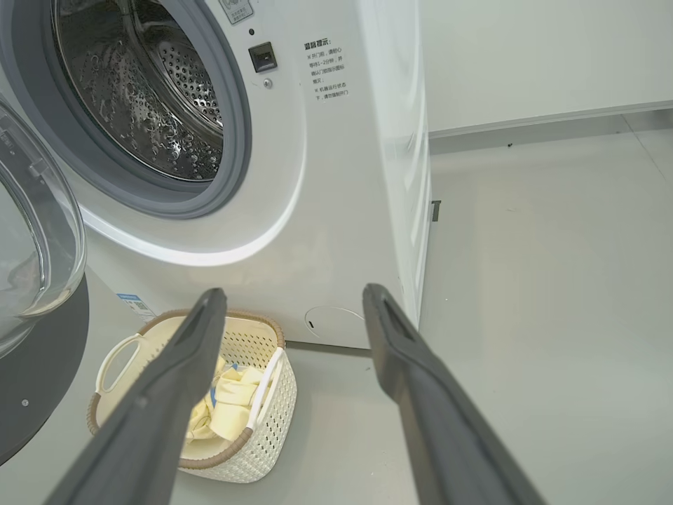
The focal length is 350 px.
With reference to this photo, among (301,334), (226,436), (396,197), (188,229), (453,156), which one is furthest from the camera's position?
(453,156)

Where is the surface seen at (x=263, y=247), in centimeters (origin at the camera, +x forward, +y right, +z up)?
(44.6, -9.5, 0.6)

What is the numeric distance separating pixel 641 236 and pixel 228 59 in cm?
71.4

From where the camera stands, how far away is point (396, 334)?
8.5 centimetres

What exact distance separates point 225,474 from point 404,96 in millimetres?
480

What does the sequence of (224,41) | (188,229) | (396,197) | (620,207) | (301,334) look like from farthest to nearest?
(620,207) → (301,334) → (188,229) → (396,197) → (224,41)

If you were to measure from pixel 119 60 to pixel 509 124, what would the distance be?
2.801 ft

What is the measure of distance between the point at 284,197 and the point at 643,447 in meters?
0.493

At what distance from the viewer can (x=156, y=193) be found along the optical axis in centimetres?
47.5

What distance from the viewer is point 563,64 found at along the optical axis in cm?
77.3

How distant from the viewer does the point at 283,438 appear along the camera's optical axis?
464 mm

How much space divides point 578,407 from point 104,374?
64.4 cm

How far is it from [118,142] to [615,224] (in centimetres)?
85.7

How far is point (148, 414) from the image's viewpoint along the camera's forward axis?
0.060 m

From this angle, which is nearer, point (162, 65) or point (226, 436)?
point (226, 436)

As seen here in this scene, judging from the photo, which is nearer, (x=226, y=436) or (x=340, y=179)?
(x=340, y=179)

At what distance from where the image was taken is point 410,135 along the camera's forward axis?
45.5 centimetres

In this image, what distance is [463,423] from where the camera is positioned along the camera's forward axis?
65mm

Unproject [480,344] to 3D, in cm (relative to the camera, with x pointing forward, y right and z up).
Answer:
(55.5, 21.6, -13.9)

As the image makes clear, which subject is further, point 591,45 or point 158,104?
point 591,45

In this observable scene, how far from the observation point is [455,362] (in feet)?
1.773

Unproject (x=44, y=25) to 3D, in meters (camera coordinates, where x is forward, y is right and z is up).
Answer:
(0.365, -0.347, 0.273)

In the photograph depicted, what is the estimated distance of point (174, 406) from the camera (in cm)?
6.8
